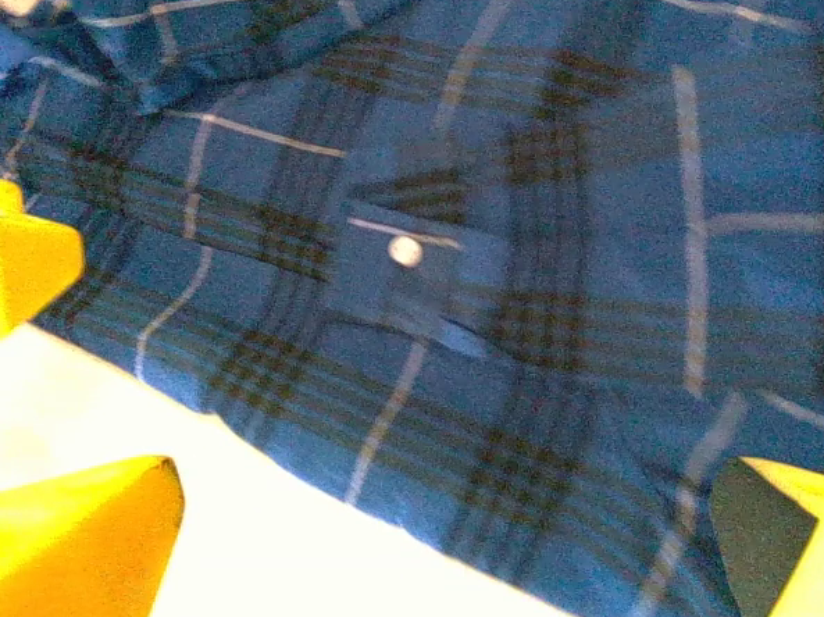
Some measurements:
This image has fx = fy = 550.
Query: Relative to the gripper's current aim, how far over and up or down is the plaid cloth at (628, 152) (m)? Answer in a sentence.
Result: Shift 0.079 metres right and 0.019 metres up.
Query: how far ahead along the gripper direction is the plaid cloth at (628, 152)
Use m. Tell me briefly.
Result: Approx. 0.173 metres.
